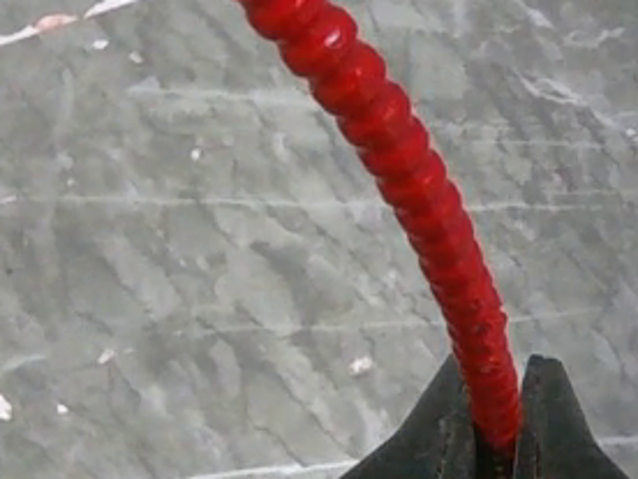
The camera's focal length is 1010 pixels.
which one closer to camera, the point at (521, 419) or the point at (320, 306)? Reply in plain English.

Between the point at (521, 419) and the point at (320, 306), the one that comes first in depth is the point at (521, 419).

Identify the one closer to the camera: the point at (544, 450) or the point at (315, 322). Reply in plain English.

Depth-wise, of the point at (544, 450) and the point at (315, 322), the nearer is the point at (544, 450).

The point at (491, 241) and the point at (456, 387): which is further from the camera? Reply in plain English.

Of the two, the point at (491, 241) and the point at (456, 387), the farther is the point at (491, 241).

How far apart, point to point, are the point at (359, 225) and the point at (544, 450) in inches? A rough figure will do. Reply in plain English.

The estimated distance from the point at (544, 450) to the point at (359, 225) is 8 in.

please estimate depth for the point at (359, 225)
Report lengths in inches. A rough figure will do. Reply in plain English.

The z-distance from the camera to the point at (359, 225) is 12 in.

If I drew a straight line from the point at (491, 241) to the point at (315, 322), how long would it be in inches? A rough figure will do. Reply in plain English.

As the crow flies, the point at (491, 241) to the point at (315, 322) is 2 in.

